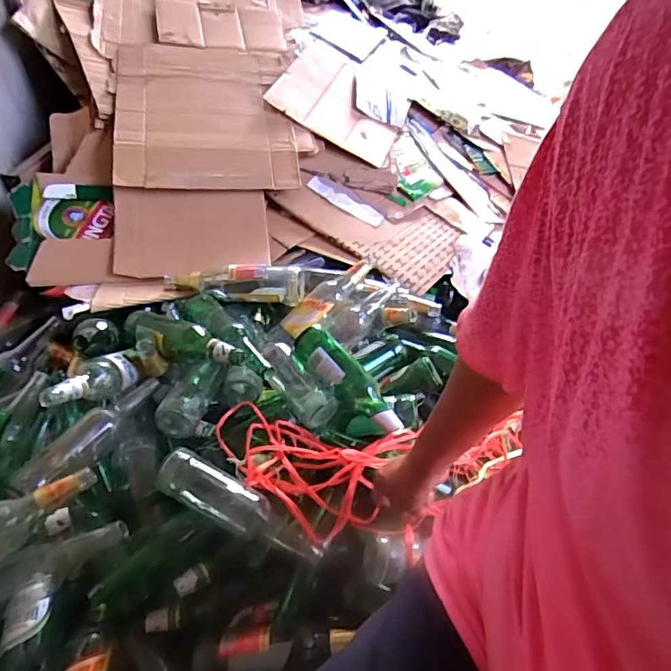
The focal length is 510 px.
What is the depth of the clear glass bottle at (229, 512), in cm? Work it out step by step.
Endpoints: (162, 463), (320, 557)
Real size ≈ 26.9 cm
Size in pixels = √((320 − 162)² + (557 − 463)²) = 184 px
Distance = focal length × real size ÷ size in pixels = 510 × 26.9 ÷ 184 = 74.6 cm
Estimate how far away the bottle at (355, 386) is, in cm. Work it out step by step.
Endpoints: (304, 330), (391, 434)
Real size ≈ 23.7 cm
Size in pixels = √((391 − 304)² + (434 − 330)²) = 136 px
Distance = focal length × real size ÷ size in pixels = 510 × 23.7 ÷ 136 = 88.9 cm
